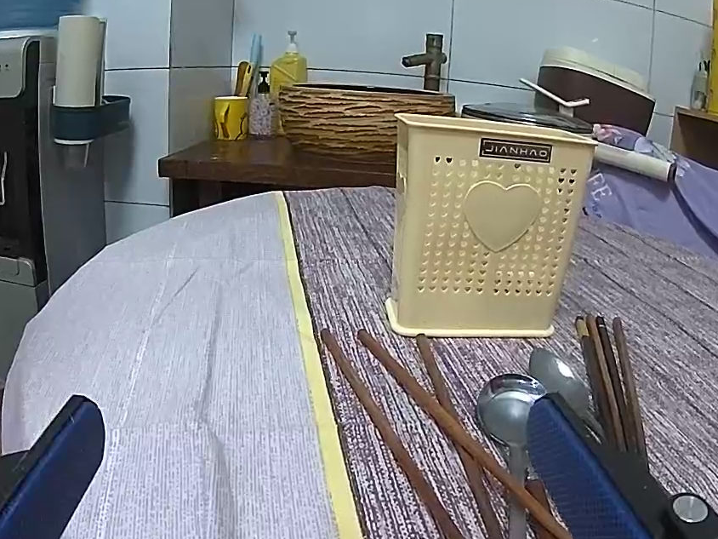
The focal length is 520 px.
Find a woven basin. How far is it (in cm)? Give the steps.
Position in the image: (323, 117)
Edges: (364, 156), (367, 86)
Apparent span = sqrt((367 - 364)**2 + (156 - 86)**2) = 70 px
Real span ~ 13.5 cm
Depth = focal length * real span / apparent span = 520 * 13.5 / 70 = 100.3 cm
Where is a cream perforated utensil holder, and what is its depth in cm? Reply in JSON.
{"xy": [489, 198], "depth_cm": 34.1}
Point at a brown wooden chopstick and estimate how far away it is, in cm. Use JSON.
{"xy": [408, 467], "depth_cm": 24.5}
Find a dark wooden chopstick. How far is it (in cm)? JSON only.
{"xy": [423, 344], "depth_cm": 35.9}
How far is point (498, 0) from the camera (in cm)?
121.9
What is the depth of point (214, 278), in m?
0.463
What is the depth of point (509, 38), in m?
1.249
